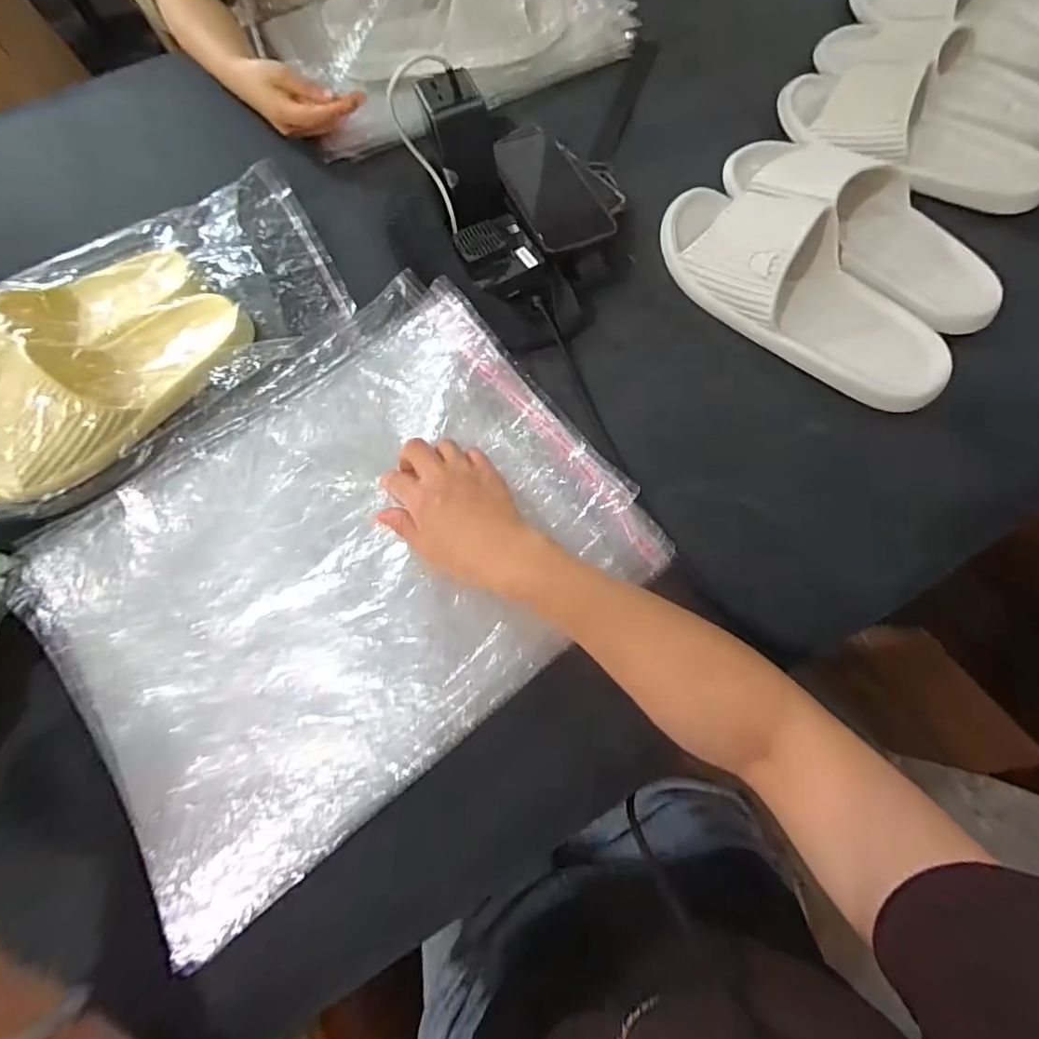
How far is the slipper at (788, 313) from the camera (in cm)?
46.0
